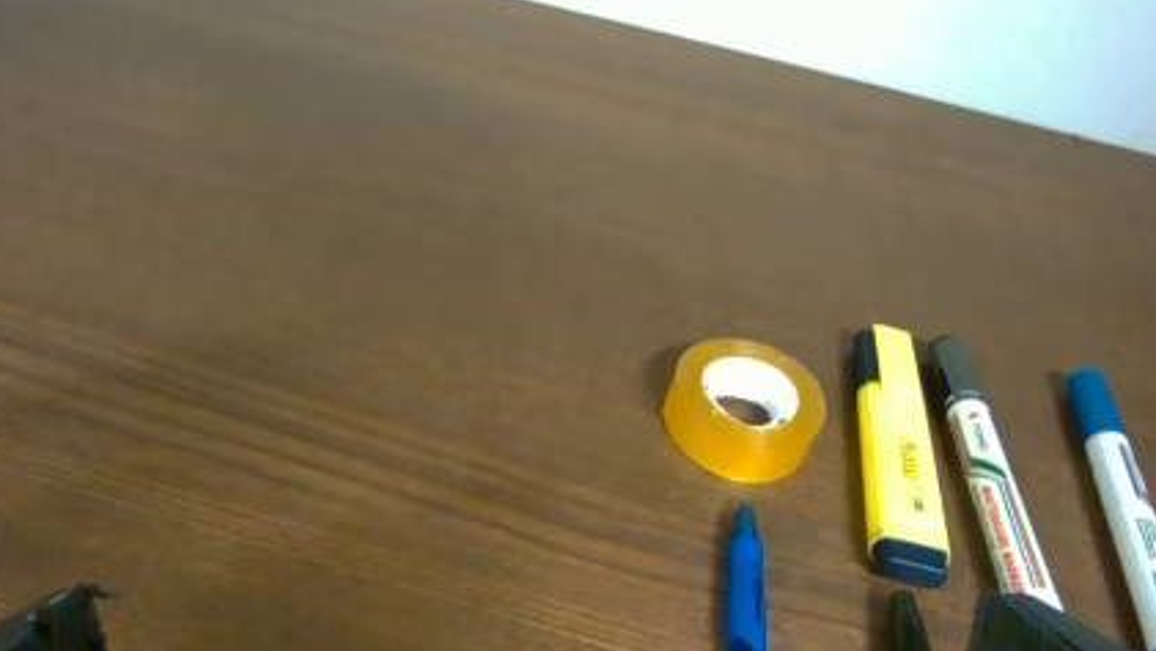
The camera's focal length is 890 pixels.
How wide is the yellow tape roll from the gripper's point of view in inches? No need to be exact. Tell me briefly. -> The yellow tape roll is roughly 2 inches across.
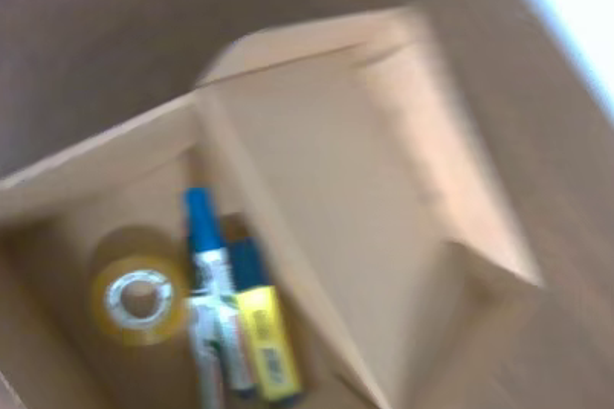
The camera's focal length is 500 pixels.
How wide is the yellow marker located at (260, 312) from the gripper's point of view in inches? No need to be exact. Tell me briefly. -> The yellow marker located at (260, 312) is roughly 1 inch across.
